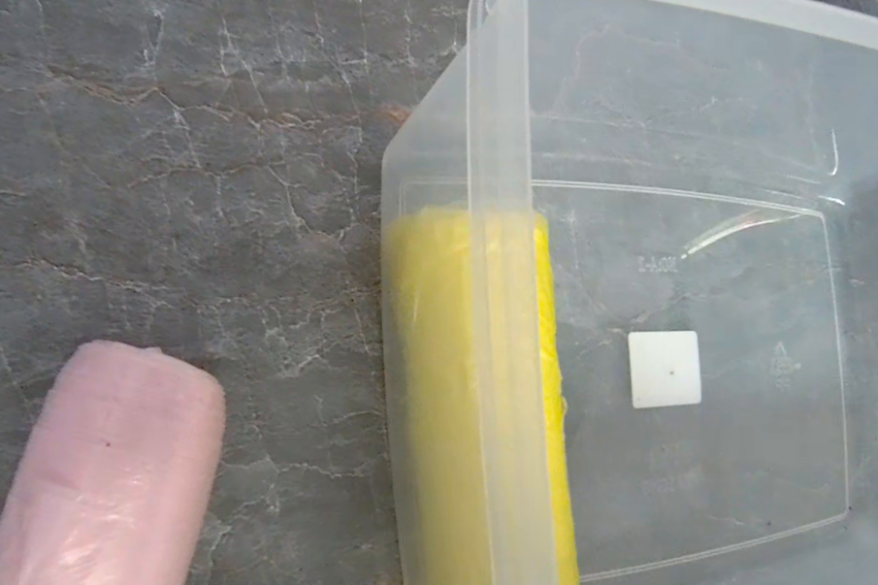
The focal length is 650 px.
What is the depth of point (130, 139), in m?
0.20
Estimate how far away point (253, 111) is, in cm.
22.1
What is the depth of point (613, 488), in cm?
27.5
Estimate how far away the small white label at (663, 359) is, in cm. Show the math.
True span ≈ 3.0 cm
Edges: (662, 332), (667, 405)
Apparent span = √((667 - 662)² + (405 - 332)²) = 73 px
Depth = focal length × true span / apparent span = 650 × 3.0 / 73 = 26.7 cm
